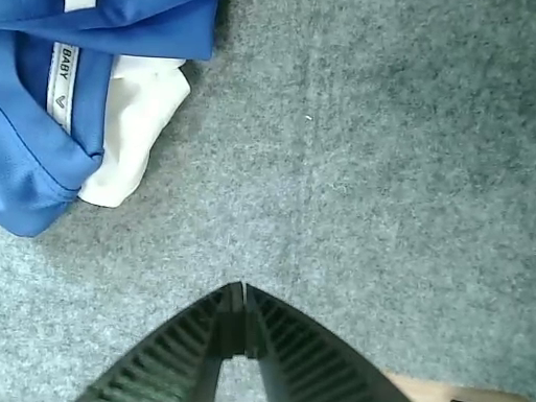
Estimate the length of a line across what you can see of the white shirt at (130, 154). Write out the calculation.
Real size ≈ 7.6 cm
Edge pixels: (116, 207), (157, 58)
Size in the image = √((157 − 116)² + (207 − 58)²) = 155 px
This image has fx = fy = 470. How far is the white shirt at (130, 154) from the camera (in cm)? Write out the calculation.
Depth = focal length × real size / size in the image = 470 × 7.6 / 155 = 23.0 cm
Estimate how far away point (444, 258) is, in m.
0.234
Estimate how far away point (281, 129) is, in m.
0.237
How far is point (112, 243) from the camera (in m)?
0.264
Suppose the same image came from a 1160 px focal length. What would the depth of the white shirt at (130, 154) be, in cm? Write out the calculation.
Depth = focal length × real size / size in the image = 1160 × 7.6 / 155 = 56.9 cm
